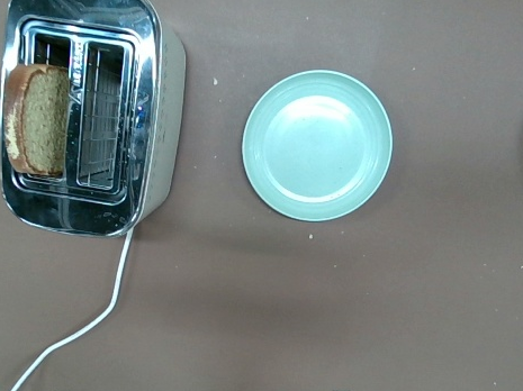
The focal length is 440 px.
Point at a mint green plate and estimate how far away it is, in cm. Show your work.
Pixel: (317, 145)
Edge pixels: (317, 70), (317, 221)
Span in pixels = 221 - 70 = 151 px
Actual span ~ 20.0 cm
Depth = focal length * actual span / span in pixels = 440 * 20.0 / 151 = 58.3 cm
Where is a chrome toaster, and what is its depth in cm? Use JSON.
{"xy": [88, 101], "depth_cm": 43.3}
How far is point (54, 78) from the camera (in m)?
0.422
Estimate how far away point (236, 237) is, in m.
0.639
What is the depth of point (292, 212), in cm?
60.8
